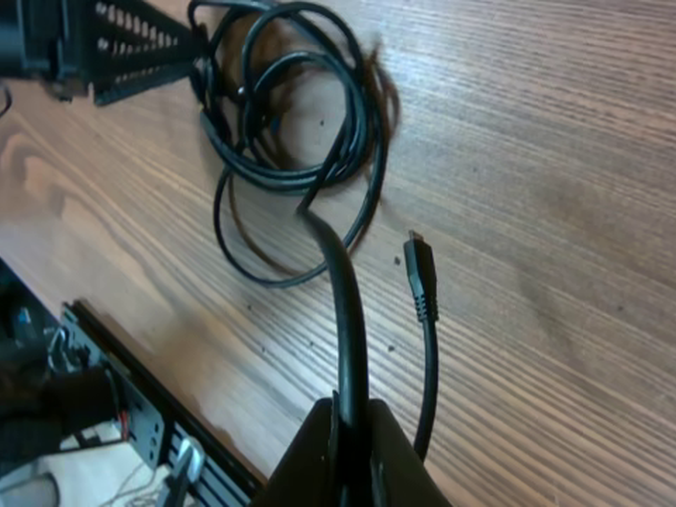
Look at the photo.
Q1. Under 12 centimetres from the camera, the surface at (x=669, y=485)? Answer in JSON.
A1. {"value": false}

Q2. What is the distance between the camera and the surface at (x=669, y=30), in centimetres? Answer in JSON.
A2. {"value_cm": 20}

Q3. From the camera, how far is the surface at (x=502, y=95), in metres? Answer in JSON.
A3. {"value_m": 0.25}

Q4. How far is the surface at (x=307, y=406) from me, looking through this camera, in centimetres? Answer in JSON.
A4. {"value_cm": 36}

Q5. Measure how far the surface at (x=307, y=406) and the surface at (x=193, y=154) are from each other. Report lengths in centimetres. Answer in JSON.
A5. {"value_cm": 24}

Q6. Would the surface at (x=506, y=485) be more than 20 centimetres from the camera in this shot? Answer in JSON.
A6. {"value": true}

